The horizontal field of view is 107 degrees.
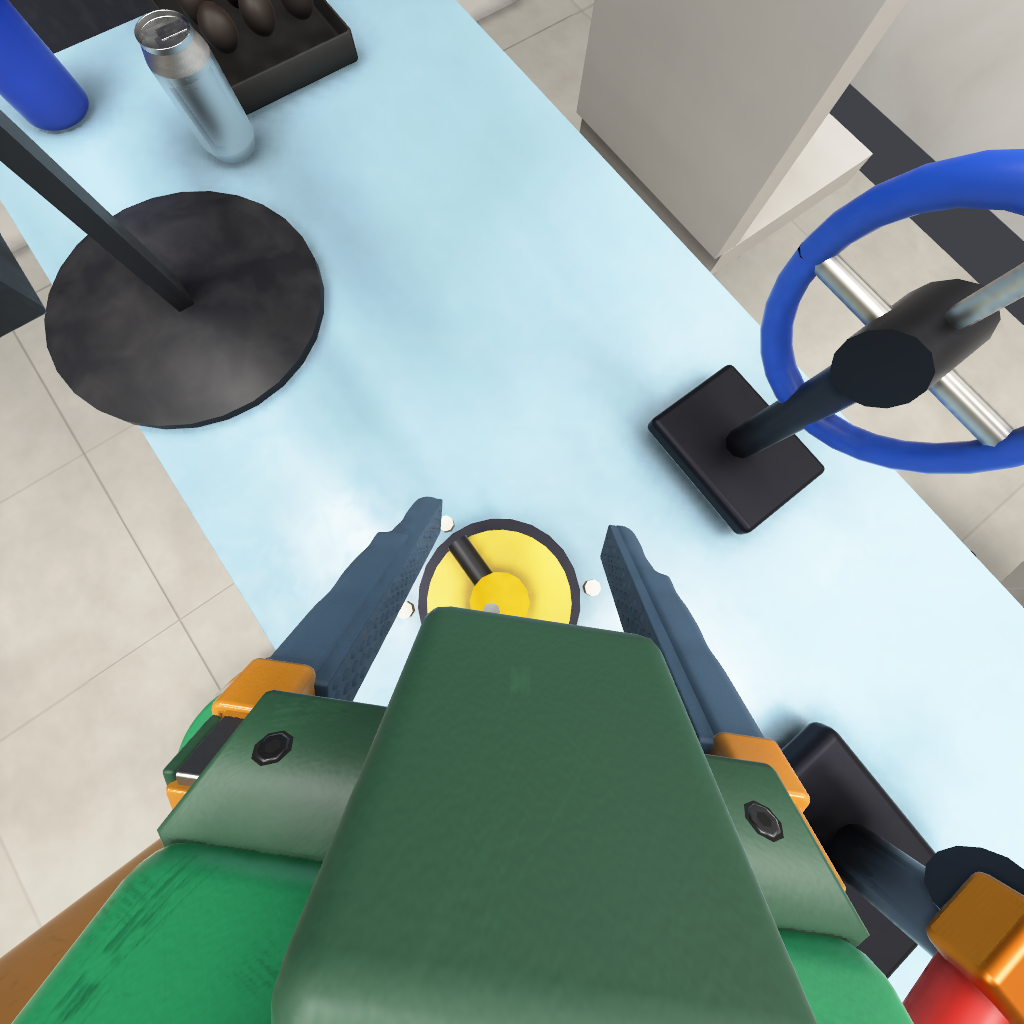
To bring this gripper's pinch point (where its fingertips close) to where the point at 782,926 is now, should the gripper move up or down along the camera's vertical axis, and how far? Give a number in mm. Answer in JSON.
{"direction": "down", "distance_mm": 39}

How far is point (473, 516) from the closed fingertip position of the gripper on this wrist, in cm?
18.2

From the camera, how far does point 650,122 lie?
2.242 feet

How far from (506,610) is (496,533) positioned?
4.9 centimetres

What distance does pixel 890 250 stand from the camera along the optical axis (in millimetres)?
1361

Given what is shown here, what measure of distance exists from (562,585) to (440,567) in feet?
0.255

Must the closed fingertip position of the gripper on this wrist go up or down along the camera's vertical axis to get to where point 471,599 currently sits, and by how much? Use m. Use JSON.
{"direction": "down", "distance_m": 0.045}

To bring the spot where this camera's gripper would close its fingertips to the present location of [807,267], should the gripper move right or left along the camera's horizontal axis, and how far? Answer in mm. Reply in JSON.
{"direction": "right", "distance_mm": 157}

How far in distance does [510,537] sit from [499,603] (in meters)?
0.042

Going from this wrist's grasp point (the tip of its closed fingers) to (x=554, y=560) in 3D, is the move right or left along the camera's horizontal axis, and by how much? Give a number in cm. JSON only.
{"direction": "right", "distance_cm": 2.2}

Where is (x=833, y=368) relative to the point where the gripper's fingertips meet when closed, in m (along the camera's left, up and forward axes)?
(-0.175, 0.087, 0.042)

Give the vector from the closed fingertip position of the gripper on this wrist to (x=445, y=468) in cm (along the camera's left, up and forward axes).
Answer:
(6.7, 4.8, 18.5)

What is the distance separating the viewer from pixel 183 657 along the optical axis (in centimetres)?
103.8

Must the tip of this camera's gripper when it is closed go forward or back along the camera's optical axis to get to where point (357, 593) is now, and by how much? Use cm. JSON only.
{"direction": "back", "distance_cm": 7.1}

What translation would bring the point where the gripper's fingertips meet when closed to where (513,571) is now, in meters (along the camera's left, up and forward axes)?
(0.004, -0.030, 0.070)

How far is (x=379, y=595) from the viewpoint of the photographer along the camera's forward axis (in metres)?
0.100

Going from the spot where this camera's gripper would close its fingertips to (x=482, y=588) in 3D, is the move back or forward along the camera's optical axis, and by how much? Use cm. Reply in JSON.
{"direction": "forward", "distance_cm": 5.9}

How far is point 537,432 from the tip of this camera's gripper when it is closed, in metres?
0.212

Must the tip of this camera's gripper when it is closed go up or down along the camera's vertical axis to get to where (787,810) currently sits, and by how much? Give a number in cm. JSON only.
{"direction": "down", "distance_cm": 3.5}

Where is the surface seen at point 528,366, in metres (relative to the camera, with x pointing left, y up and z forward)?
(-0.016, 0.145, 0.375)
